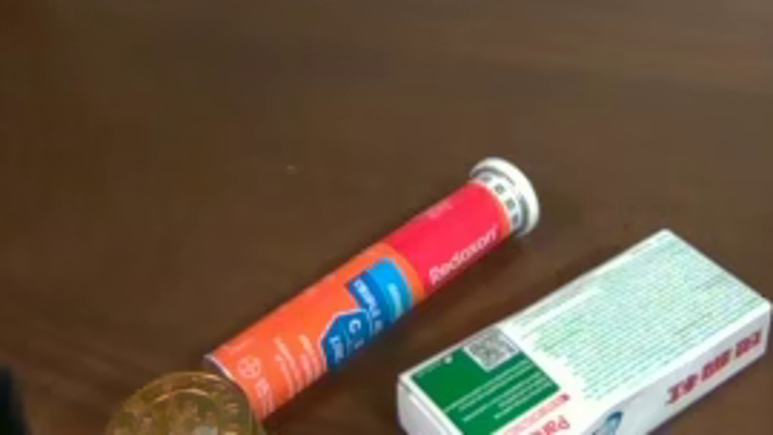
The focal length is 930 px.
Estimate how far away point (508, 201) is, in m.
0.363
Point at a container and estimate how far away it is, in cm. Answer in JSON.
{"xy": [319, 327], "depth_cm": 30.9}
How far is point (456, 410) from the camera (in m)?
0.274
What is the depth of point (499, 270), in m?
0.368
